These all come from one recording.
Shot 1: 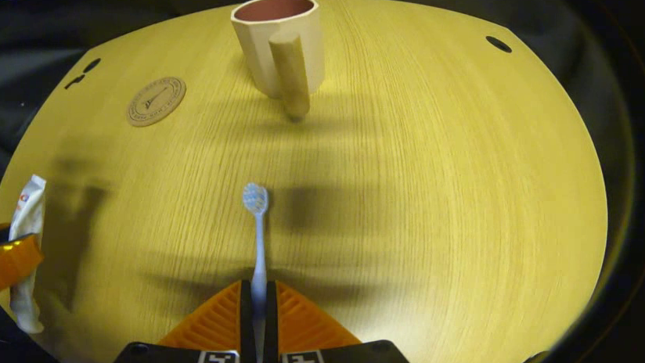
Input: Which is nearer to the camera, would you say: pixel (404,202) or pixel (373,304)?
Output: pixel (373,304)
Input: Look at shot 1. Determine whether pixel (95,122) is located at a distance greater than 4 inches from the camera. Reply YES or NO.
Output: YES
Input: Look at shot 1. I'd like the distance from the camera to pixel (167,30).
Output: 13.7 inches
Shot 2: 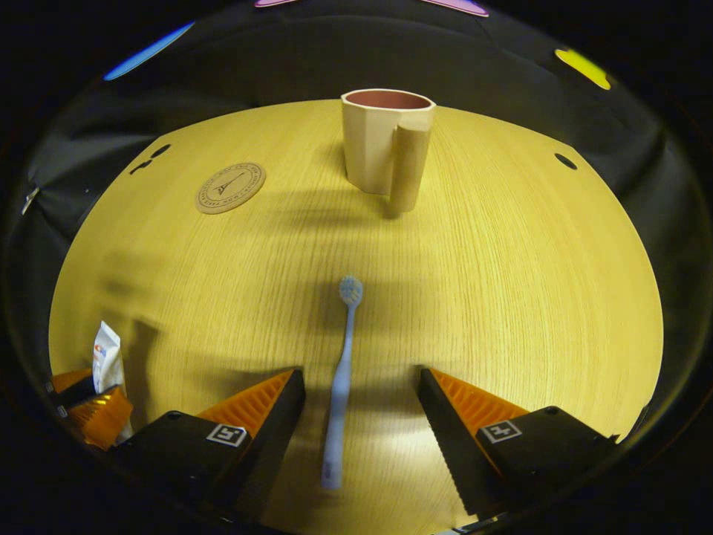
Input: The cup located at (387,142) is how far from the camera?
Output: 6.4 inches
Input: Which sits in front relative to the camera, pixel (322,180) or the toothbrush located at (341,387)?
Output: the toothbrush located at (341,387)
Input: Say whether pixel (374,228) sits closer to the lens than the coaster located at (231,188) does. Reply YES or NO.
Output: YES
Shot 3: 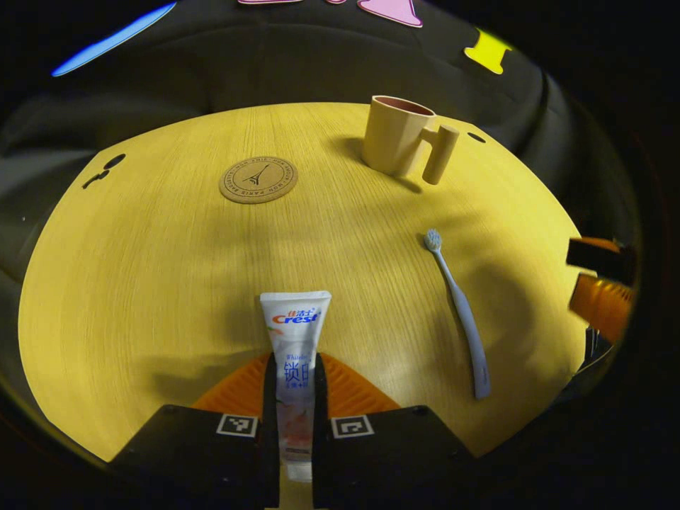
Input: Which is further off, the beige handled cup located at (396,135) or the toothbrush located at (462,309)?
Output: the beige handled cup
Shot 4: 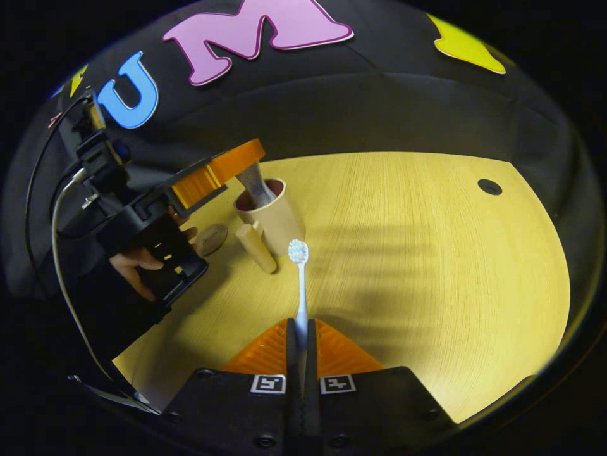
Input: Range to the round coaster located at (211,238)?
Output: 15.2 inches
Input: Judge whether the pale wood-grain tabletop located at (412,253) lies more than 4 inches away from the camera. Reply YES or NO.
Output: YES
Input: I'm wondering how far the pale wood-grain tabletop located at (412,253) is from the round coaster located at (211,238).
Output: 14.3 inches
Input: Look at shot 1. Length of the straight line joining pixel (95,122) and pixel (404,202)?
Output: 16.0 inches
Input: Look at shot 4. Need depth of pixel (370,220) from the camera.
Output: 11.7 inches
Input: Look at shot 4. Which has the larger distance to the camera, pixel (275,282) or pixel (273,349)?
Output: pixel (275,282)
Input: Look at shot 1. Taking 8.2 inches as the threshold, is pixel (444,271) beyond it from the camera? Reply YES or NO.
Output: NO
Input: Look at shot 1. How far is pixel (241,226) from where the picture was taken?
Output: 7.2 inches
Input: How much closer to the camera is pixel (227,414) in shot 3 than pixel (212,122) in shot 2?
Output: 12.0 inches
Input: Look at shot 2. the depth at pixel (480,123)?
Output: 12.7 inches
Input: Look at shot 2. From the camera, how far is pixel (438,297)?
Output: 6.6 inches
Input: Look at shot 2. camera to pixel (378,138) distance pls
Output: 6.3 inches
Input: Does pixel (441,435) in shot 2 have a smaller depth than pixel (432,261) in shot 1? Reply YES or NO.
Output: YES
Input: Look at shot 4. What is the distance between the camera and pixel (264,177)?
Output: 20.0 inches
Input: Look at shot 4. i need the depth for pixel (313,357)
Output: 3.4 inches
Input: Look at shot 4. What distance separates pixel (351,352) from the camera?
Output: 3.6 inches
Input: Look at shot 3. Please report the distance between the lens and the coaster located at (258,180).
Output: 8.8 inches
